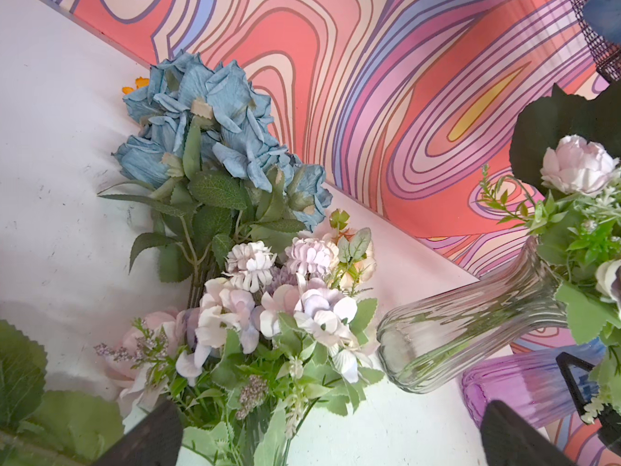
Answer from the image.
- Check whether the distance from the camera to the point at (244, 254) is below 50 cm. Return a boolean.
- true
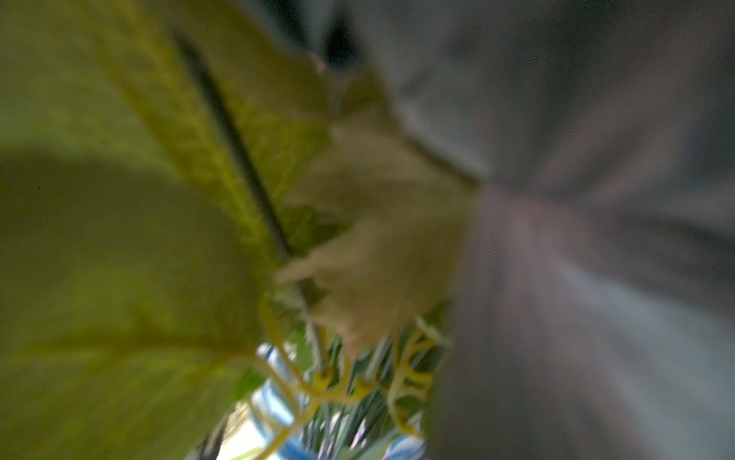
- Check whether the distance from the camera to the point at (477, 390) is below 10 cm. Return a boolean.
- true
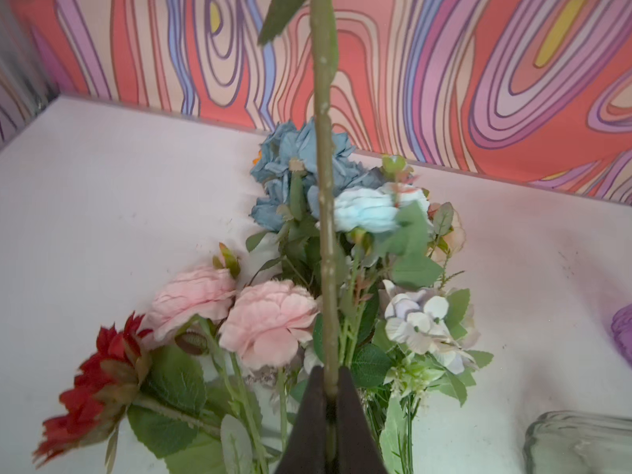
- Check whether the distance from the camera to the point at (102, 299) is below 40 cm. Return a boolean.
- true
